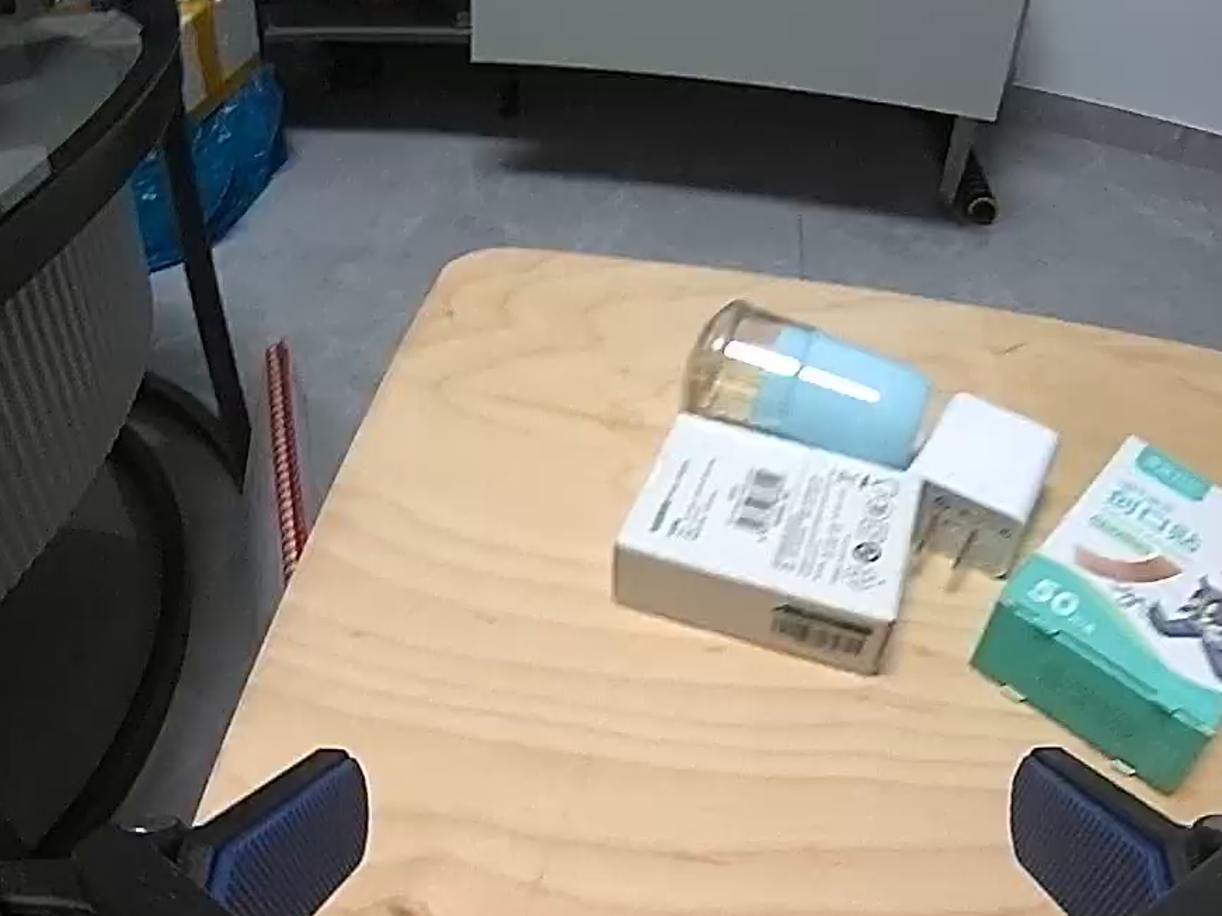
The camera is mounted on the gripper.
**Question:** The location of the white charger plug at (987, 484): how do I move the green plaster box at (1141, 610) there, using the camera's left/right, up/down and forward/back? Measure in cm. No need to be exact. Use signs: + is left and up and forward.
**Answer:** [3, 4, 4]

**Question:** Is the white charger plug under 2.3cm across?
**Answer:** No.

